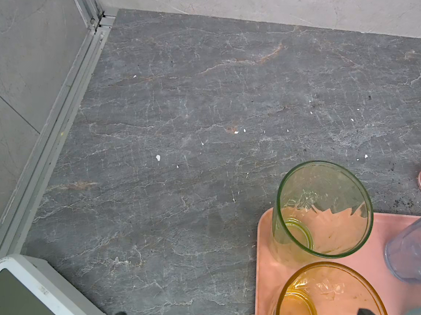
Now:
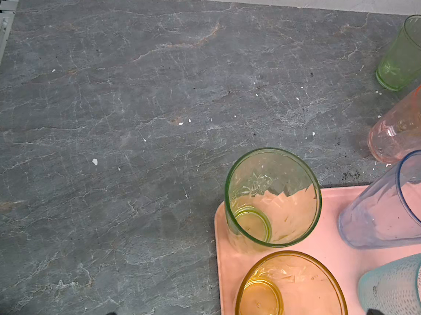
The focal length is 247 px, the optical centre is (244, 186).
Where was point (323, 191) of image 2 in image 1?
[374, 213]
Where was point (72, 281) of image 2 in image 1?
[126, 259]
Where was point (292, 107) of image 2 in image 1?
[346, 127]
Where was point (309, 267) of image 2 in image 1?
[353, 285]
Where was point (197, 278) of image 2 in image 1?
[235, 279]
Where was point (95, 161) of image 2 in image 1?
[158, 157]
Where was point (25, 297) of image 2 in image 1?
[87, 266]
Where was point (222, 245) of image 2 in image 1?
[262, 251]
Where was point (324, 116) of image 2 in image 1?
[379, 139]
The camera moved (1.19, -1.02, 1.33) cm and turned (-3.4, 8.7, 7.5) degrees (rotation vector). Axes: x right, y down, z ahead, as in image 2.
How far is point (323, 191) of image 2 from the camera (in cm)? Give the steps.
Match in image 1: (374, 213)
Lens distortion: small
Without the rotation = (374, 213) rotated by (3.4, -8.7, -7.5) degrees = (330, 183)
Shift in y = 183 - 191 = -8 px, too small to triangulate
Depth by eye: about 36.5 cm
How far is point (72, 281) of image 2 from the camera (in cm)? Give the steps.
Match in image 1: (126, 259)
Lens distortion: small, but non-square pixels can throw off triangulation
Depth by eye: about 28.9 cm
